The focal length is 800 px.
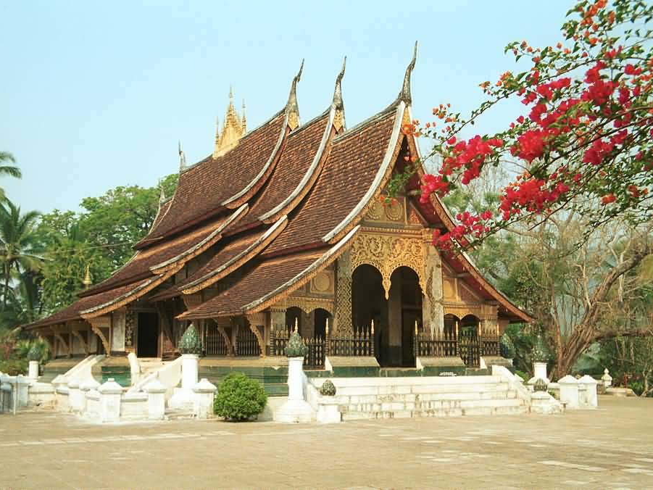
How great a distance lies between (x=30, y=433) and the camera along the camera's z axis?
11.7 m

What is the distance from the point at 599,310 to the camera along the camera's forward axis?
2589cm

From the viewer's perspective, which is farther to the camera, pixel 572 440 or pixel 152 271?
pixel 152 271

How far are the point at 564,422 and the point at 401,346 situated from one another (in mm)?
5210

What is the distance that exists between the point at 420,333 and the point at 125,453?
8.57 metres

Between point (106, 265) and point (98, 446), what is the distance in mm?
29176

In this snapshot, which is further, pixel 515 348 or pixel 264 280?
pixel 515 348

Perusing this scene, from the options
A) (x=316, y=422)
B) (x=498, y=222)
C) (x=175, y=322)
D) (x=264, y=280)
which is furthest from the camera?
(x=175, y=322)

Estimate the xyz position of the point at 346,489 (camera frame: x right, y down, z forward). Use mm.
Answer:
(168, 2024, 6650)

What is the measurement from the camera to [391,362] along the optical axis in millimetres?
17901

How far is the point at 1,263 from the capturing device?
121 feet

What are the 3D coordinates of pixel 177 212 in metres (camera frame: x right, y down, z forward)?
(-4.67, -1.03, 25.09)

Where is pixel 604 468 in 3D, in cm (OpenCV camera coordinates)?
(272, 219, 788)

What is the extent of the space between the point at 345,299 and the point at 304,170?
4146mm

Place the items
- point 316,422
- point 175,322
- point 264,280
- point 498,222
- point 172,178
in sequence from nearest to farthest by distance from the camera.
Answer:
point 498,222 < point 316,422 < point 264,280 < point 175,322 < point 172,178

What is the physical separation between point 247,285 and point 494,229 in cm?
1058

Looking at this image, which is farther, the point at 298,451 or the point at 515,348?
the point at 515,348

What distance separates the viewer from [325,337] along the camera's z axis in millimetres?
15461

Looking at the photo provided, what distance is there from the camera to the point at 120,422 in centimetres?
1323

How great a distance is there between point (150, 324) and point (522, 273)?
1367cm

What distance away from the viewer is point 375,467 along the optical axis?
7.93m

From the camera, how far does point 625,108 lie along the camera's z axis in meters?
5.00

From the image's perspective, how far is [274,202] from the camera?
726 inches
